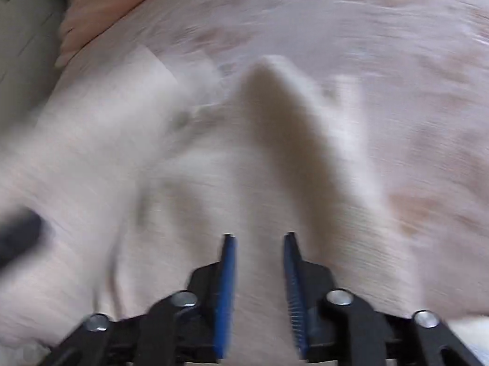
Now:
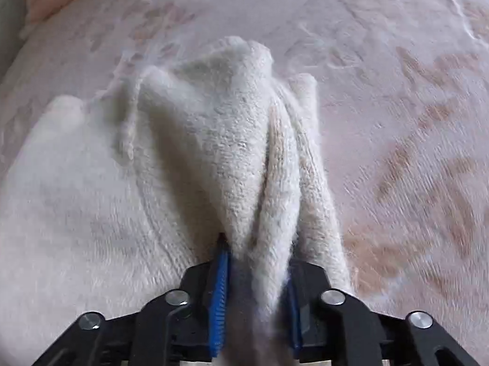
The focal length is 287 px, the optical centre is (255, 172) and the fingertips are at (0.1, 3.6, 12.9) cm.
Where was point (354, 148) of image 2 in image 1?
[390, 132]
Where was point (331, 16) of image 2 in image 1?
[361, 32]
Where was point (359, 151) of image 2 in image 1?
[394, 134]
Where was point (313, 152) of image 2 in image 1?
[355, 141]
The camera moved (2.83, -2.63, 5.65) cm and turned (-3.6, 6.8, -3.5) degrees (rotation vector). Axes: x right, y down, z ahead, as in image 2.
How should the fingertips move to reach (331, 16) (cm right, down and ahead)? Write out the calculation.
In image 1: (361, 32)
Lens distortion: too large to triangulate
Depth by eye ≈ 24.0 cm
Right of the camera ≈ 7.3 cm
Down from the camera ≈ -15.1 cm
From the fingertips = (right, down, depth) − fingertips = (7.3, -15.1, 24.0) − (0.1, 3.6, 12.9) = (7.2, -18.7, 11.1) cm
Would closing now pinch that exact spot? no
